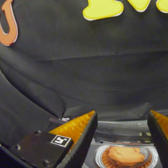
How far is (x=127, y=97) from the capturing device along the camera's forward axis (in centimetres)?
67.6

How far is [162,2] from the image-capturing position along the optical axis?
0.490 feet

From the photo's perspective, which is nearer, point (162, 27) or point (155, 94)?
point (162, 27)

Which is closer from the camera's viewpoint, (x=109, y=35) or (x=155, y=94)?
(x=109, y=35)

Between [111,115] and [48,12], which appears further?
[111,115]

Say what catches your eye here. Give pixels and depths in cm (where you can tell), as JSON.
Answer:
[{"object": "black cloth wall", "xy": [122, 66], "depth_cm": 42.6}, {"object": "drum", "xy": [108, 161]}, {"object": "clothes", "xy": [126, 155]}]

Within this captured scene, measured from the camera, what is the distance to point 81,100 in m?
0.870

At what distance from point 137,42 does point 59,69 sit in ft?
1.345

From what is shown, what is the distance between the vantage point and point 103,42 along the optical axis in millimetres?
347

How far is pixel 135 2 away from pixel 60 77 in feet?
1.834

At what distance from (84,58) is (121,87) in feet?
0.935

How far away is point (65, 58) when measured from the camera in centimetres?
47.5

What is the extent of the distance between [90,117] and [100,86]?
0.481m

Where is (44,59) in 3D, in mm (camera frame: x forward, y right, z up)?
(523, -214, 131)

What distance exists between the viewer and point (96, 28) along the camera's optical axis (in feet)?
0.999

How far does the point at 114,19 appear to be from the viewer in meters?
0.260

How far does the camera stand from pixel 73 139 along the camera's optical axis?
96 mm

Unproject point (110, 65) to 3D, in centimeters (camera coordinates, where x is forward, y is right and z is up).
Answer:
(43.8, 10.9, 9.0)
